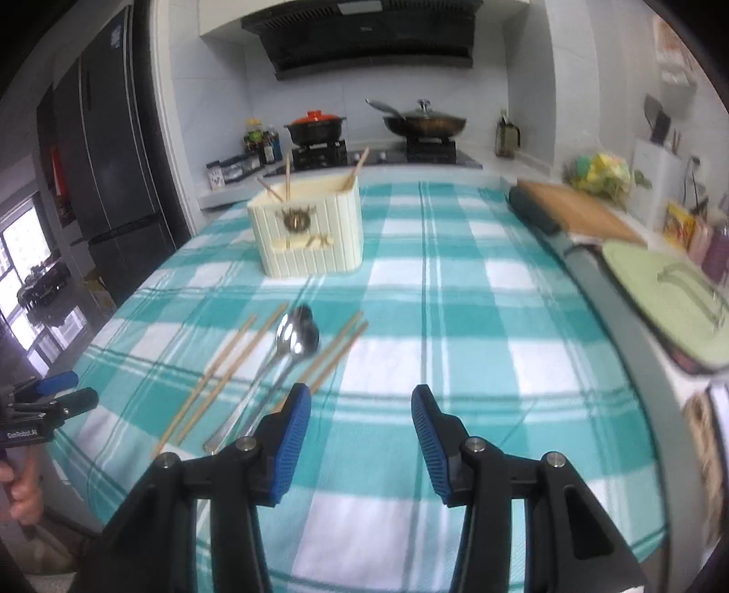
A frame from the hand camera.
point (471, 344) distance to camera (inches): 11.2
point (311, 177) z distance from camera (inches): 29.7
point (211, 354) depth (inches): 12.2
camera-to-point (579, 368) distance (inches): 9.2
